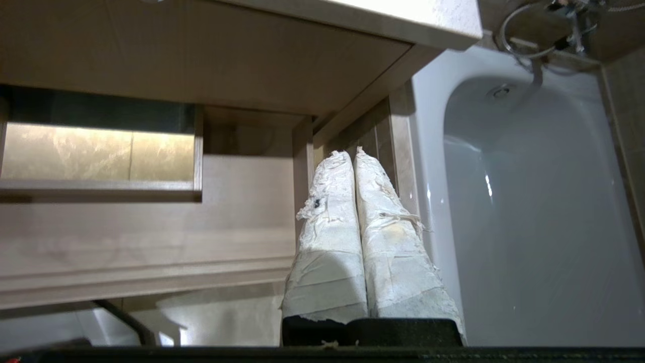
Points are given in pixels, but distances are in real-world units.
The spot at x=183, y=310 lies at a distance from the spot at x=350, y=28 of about 0.888m.
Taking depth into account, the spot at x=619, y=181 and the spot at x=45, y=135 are 1.414m apart.
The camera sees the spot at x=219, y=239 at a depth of 0.790m.
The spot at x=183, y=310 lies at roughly 0.941m from the camera.
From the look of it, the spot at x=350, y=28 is 0.428m from the camera.
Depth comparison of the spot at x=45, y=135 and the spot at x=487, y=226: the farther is the spot at x=487, y=226.
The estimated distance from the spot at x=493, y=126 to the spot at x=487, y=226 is 0.314m.
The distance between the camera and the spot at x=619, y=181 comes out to 0.878m.
